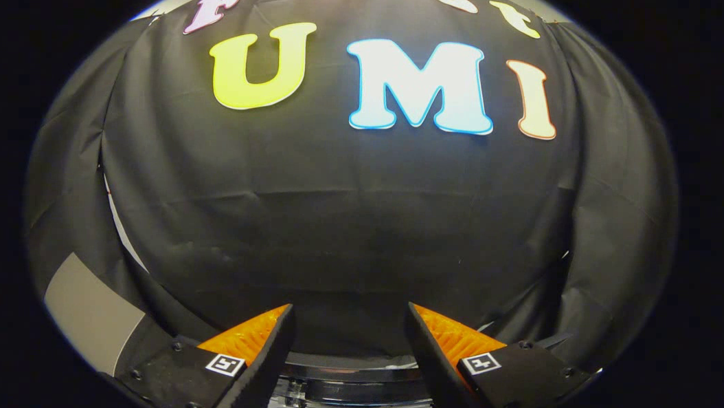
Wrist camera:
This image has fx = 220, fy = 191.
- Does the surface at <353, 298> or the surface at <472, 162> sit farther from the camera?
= surface at <353, 298>
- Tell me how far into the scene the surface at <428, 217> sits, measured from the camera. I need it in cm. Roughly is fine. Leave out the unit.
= 59
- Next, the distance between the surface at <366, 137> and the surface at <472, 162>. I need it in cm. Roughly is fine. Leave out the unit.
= 28
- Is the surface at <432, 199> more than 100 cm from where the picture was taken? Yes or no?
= no
